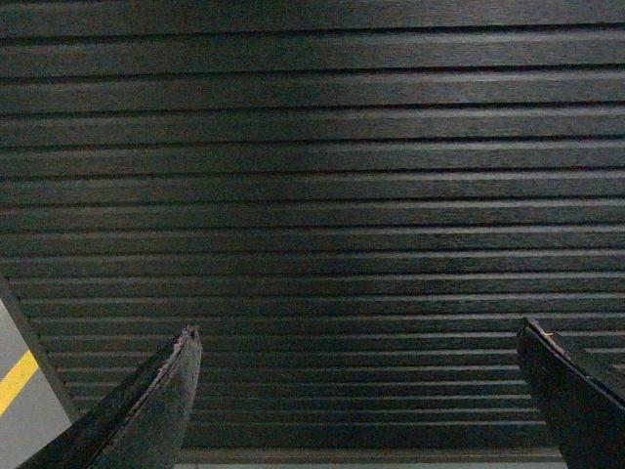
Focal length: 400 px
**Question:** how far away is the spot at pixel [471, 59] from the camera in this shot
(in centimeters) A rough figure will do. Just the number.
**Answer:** 24

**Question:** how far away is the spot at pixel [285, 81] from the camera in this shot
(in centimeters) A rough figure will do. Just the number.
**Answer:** 26

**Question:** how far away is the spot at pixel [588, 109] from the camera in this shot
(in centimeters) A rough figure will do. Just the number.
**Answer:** 26

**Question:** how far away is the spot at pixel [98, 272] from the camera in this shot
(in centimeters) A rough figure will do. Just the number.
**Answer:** 33

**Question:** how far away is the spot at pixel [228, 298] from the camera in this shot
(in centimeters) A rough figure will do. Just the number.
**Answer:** 35

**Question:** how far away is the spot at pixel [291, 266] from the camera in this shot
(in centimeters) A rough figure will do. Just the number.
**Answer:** 33

